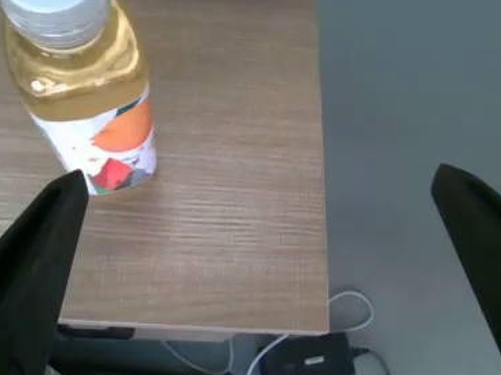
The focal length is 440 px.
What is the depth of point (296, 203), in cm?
34.8
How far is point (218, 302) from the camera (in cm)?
31.2
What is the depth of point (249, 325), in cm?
30.8
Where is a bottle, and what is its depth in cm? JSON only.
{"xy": [76, 57], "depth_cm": 17.4}
